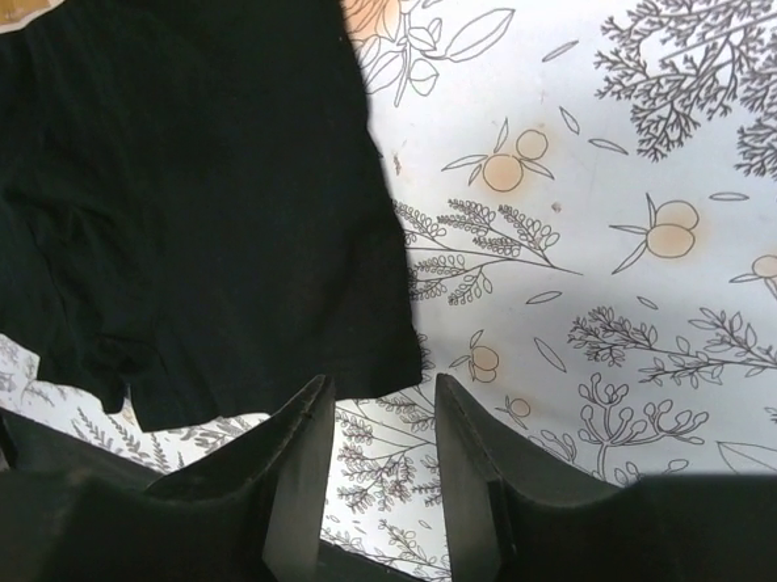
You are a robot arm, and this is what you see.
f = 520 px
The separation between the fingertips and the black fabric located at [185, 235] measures 11.8 cm.
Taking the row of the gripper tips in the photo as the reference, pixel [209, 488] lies below it.
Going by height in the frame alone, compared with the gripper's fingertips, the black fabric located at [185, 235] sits higher.
